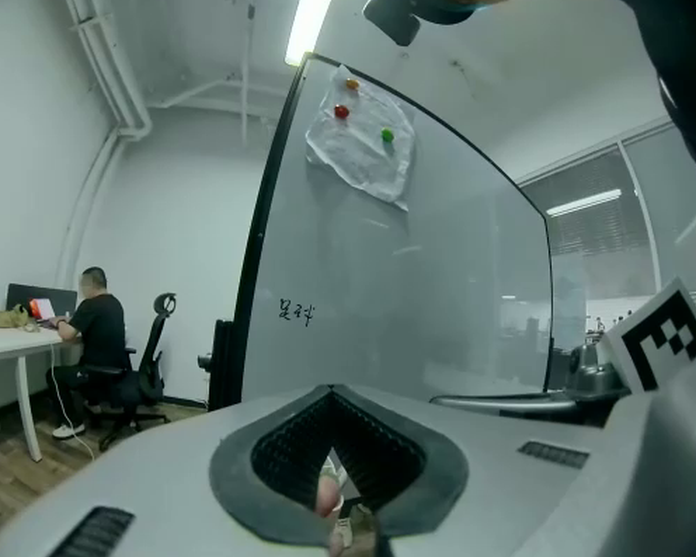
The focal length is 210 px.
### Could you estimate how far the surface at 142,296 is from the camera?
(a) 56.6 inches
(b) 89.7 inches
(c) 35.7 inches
(a)

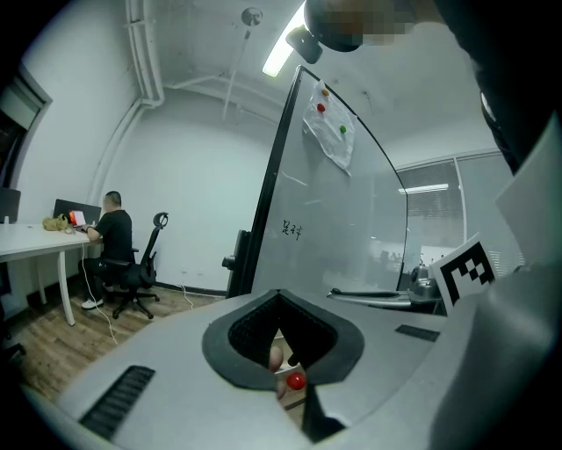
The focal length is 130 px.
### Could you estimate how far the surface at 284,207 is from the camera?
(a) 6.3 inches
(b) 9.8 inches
(b)

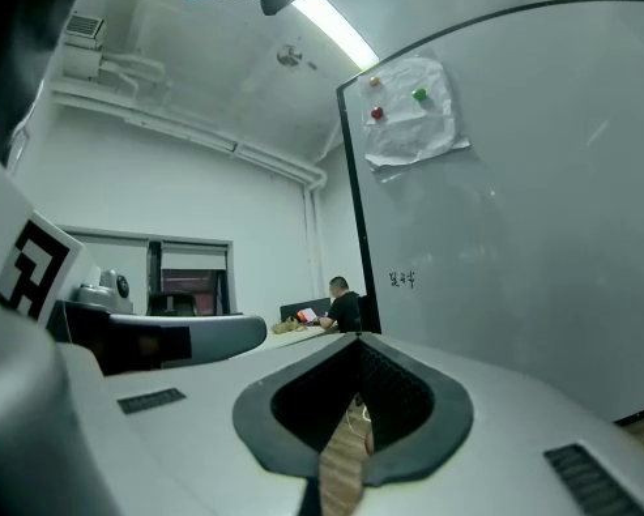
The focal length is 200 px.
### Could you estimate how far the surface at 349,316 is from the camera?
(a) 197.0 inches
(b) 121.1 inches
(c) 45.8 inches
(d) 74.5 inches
(d)

